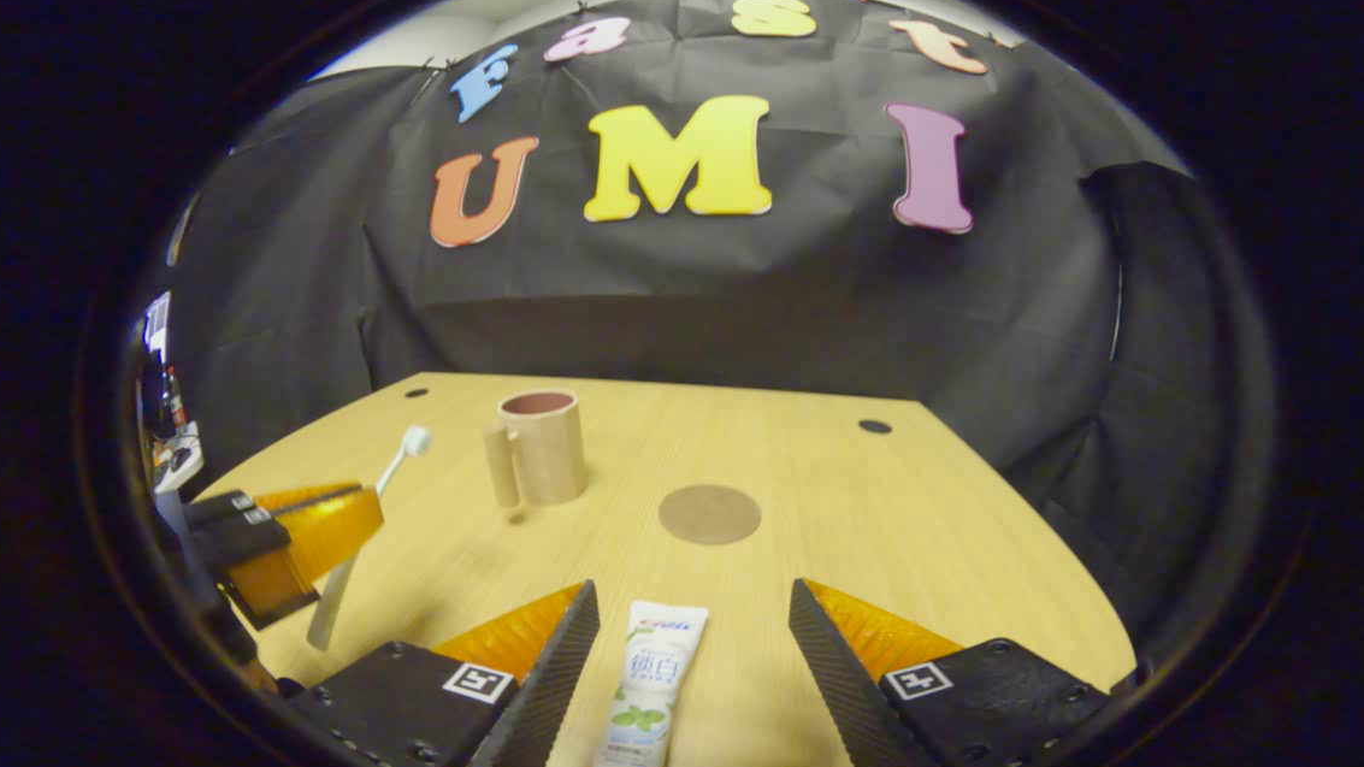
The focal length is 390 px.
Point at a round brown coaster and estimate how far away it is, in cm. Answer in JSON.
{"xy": [709, 513], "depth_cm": 33.6}
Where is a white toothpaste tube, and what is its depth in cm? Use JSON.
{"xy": [648, 698], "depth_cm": 14.6}
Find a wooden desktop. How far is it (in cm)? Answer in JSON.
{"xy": [936, 542], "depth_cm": 27.9}
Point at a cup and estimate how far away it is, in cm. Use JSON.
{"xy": [541, 447], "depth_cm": 31.7}
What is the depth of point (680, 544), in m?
0.29
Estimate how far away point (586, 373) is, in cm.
74.6
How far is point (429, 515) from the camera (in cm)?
29.5
